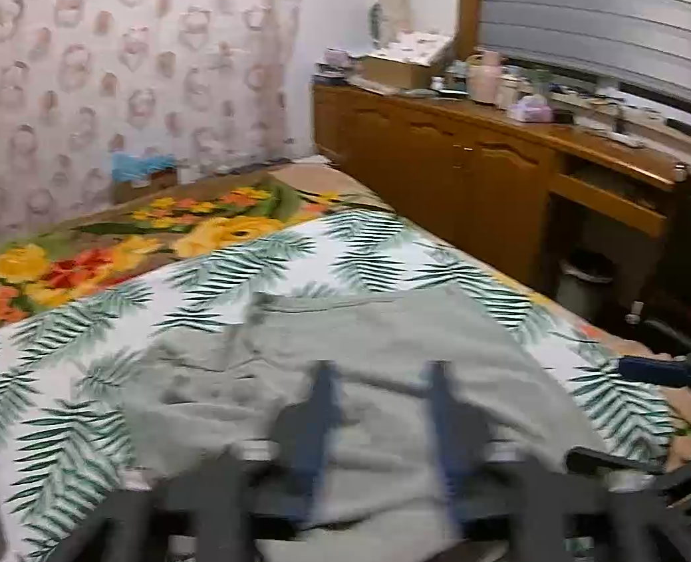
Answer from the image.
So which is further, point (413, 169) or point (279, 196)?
Point (413, 169)
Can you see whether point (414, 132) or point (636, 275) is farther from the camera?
Point (414, 132)
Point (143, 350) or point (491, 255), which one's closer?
Point (143, 350)
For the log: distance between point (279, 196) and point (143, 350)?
4ft
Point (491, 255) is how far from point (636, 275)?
2ft
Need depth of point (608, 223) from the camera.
4ft
